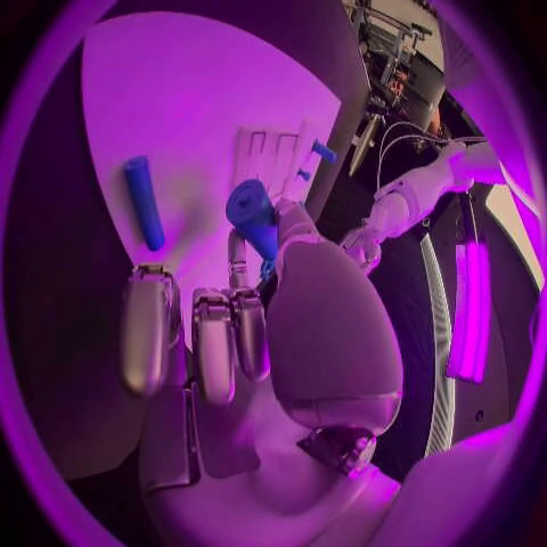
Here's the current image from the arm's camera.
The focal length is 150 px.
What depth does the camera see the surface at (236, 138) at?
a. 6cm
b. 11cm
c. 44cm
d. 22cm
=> b.
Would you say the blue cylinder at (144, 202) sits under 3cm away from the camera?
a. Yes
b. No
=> b.
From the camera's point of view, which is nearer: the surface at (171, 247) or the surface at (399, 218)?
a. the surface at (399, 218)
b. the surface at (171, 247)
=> b.
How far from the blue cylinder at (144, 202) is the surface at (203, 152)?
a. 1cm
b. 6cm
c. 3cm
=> b.
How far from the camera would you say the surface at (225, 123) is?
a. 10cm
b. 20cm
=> a.
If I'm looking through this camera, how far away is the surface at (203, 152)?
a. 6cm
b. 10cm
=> b.
